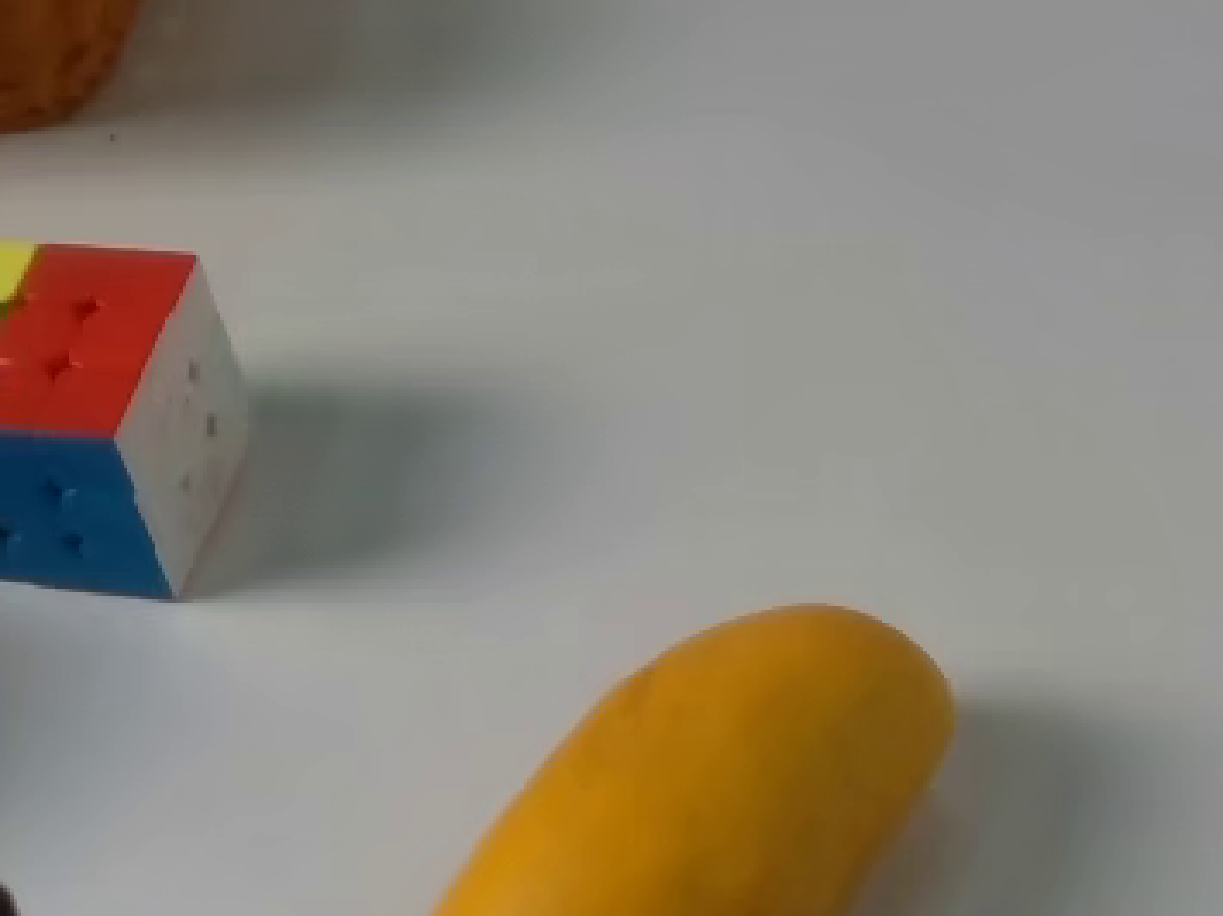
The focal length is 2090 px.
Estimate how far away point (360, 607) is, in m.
0.47
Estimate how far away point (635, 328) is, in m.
0.51
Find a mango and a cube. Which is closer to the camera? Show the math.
Mango: pixel (645, 903), depth ≈ 34.0 cm
Cube: pixel (63, 418), depth ≈ 43.1 cm
Compare the depths: 34.0 < 43.1
Answer: mango
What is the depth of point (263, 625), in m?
0.46
